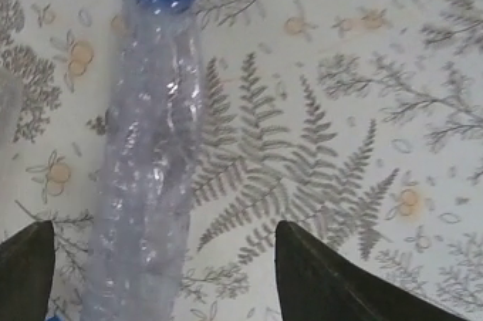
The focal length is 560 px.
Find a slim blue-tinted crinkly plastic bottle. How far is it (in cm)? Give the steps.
Pixel: (141, 186)
Edge pixels: (98, 185), (191, 204)
Apparent size = sqrt((191 - 98)**2 + (204 - 185)**2) = 95 px
Physical size ~ 4.7 cm
Distance from the camera = focal length * physical size / apparent size = 560 * 4.7 / 95 = 27.7 cm
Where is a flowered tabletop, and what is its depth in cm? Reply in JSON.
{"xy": [452, 101], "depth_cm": 29.0}
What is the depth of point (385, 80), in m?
0.29
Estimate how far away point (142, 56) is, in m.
0.28
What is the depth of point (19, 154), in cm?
27.3
